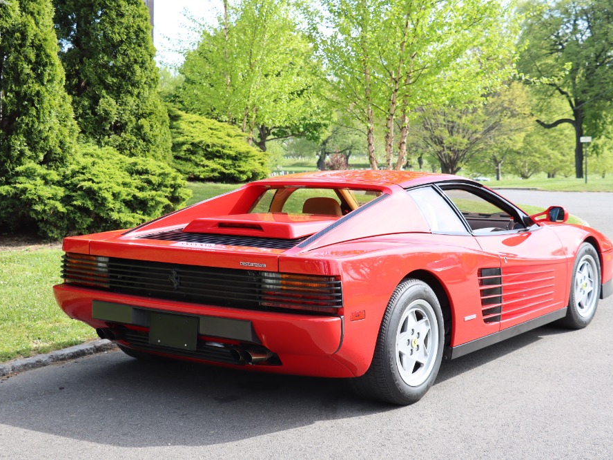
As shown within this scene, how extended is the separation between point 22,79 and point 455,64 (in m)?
9.23

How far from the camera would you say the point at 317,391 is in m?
4.30

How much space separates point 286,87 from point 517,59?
1222cm

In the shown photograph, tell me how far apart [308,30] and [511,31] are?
4.83m

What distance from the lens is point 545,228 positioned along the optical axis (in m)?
5.63

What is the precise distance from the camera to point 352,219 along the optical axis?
160 inches

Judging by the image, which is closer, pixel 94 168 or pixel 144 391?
pixel 144 391

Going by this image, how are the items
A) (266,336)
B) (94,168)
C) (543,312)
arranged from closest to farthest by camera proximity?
(266,336) → (543,312) → (94,168)

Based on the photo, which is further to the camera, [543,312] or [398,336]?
[543,312]

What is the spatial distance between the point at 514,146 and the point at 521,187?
10362 mm

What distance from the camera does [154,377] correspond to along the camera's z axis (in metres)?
4.58

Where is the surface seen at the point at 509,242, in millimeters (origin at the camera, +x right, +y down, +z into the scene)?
(1482, 93, 5030)

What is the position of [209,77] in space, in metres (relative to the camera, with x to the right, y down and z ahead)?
(-3.59, -5.63, 25.53)

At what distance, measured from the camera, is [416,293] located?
3.96 m

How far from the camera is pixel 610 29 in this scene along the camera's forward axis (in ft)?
140

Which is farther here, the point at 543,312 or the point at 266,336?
the point at 543,312

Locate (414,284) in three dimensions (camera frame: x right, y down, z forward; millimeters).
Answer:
(623, 312, 3969)

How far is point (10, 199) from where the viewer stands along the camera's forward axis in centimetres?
964

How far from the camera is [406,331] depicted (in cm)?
401

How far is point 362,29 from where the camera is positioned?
15537 millimetres

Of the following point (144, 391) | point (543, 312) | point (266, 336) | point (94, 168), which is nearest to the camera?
point (266, 336)

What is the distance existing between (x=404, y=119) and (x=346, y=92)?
2357 mm

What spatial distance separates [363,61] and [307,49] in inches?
135
